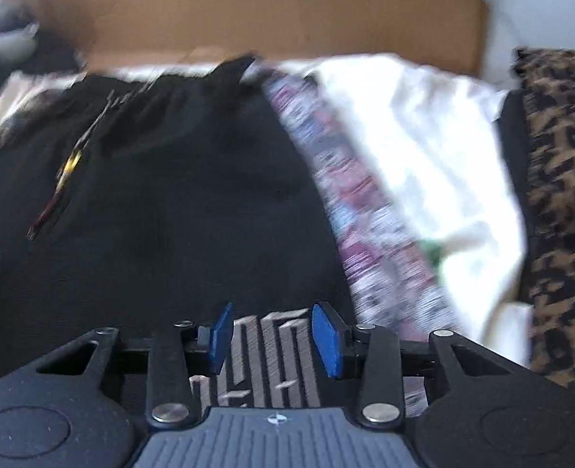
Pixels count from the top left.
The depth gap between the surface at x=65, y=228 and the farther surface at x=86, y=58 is 36 centimetres.
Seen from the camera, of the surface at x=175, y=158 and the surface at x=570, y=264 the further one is the surface at x=175, y=158.
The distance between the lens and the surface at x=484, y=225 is 24 centimetres.
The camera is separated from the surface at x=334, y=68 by 39 centimetres.
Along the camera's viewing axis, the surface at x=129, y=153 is 32 centimetres out.
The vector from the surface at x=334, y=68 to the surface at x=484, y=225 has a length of 26 centimetres.
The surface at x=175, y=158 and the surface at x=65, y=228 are 12 centimetres apart.
